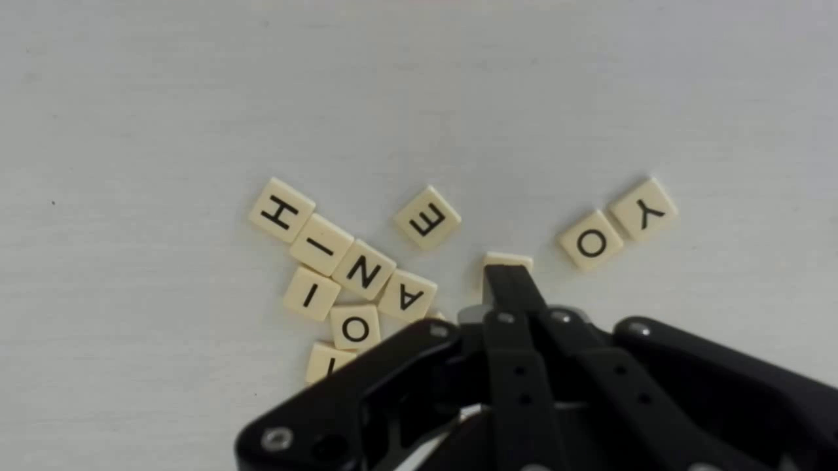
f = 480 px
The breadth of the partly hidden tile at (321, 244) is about 18 mm.
